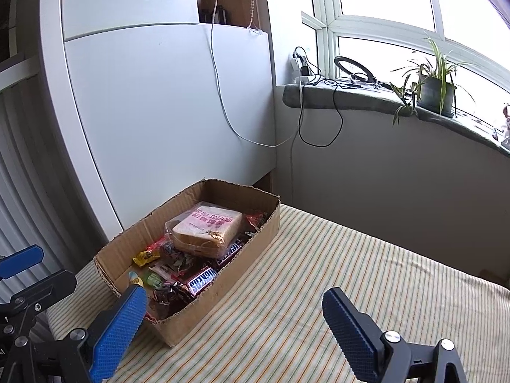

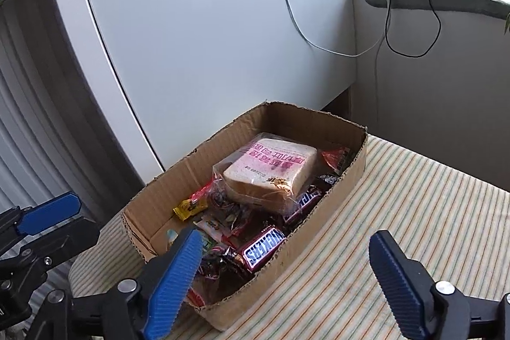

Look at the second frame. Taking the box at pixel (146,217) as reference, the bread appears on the right side in the photo.
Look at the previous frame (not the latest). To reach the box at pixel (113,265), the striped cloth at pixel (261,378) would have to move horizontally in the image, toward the left.
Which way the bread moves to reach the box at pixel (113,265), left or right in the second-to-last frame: left.
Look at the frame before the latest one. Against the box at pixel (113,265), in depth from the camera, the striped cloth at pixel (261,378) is closer.
